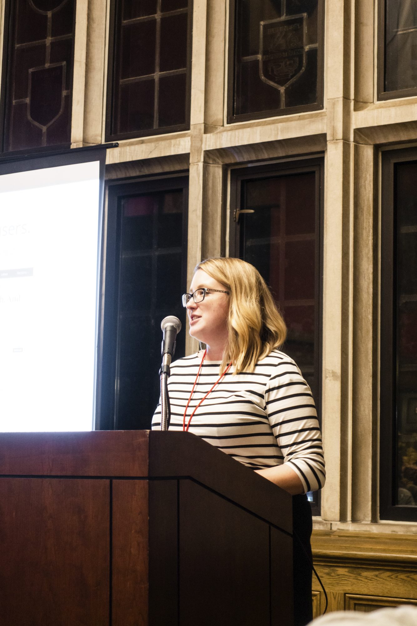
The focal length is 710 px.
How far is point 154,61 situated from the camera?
4.04 meters

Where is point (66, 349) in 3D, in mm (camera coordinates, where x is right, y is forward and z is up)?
(-583, 2910, -151)

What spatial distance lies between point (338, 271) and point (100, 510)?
2357mm

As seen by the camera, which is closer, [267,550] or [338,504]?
[267,550]

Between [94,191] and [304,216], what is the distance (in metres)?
1.18

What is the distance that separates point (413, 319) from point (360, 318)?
0.26 metres

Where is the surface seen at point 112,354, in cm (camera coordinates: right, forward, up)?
(-53, 392, -23)

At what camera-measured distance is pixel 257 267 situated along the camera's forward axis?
146 inches

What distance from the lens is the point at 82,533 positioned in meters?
1.15

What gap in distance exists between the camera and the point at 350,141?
3441mm

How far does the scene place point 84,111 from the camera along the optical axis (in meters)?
4.05

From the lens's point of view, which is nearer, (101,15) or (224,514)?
(224,514)

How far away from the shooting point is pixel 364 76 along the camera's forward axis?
3.48m

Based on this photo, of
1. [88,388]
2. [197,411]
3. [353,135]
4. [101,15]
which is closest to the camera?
[197,411]

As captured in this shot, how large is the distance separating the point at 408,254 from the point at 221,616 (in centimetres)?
246

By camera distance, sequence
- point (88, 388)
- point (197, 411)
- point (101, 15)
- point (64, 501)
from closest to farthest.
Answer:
point (64, 501) < point (197, 411) < point (88, 388) < point (101, 15)

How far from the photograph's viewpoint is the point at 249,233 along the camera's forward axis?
3.74m

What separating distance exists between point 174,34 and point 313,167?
1171 millimetres

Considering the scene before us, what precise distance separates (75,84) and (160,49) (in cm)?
53

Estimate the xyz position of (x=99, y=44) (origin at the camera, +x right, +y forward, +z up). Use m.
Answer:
(-0.63, 4.10, 1.55)

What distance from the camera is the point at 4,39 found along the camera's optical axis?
4.37 meters

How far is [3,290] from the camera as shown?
9.77ft

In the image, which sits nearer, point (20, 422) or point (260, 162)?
point (20, 422)
